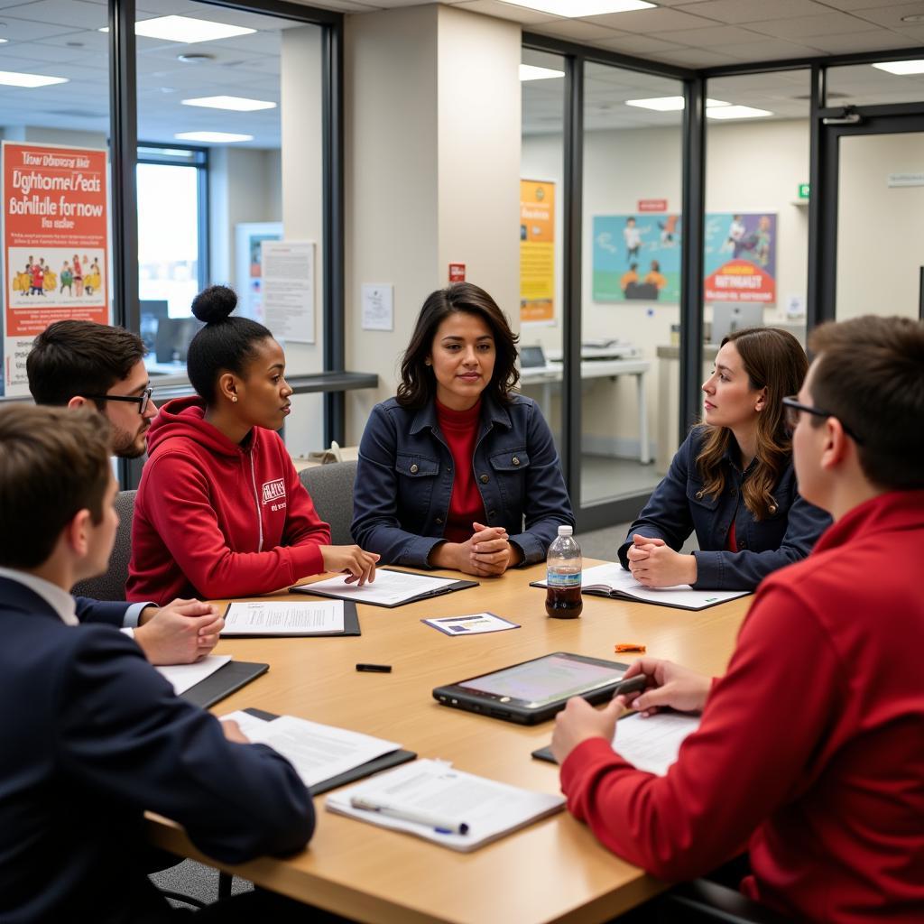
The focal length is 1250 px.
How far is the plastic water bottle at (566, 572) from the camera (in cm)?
252.3
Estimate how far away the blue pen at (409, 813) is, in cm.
148.8
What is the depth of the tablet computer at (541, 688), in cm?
197.9
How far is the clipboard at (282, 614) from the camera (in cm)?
234.6
